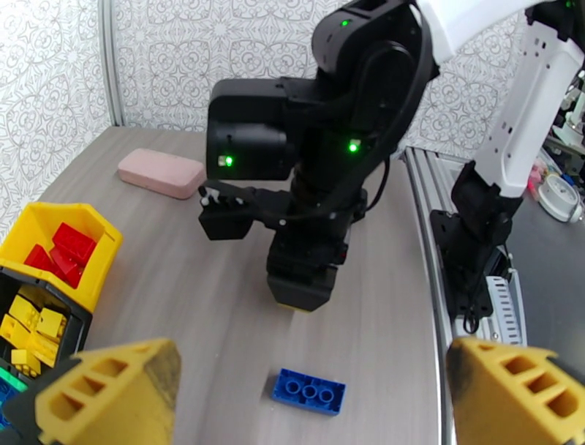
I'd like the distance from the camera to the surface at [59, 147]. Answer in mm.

I'd estimate 473 millimeters.

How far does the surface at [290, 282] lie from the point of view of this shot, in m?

It's roughly 0.262 meters from the lens.

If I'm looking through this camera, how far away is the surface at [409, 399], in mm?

The camera is 258 millimeters from the surface at [409, 399].

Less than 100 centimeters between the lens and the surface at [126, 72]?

Yes.

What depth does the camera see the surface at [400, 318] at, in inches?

Its depth is about 13.1 inches.

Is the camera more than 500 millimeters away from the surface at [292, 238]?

No.

